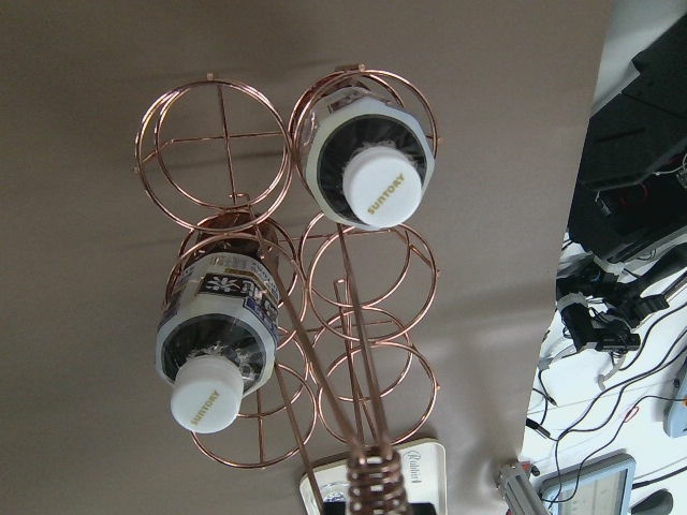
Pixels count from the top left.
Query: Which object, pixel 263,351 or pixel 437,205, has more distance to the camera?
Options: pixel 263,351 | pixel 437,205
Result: pixel 437,205
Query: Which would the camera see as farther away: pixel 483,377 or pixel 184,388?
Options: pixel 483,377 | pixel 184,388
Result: pixel 483,377
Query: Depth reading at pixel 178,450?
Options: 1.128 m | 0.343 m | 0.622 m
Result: 0.622 m
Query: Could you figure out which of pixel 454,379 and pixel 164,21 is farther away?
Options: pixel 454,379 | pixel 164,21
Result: pixel 454,379
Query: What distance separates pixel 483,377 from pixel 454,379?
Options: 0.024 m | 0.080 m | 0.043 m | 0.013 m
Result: 0.043 m
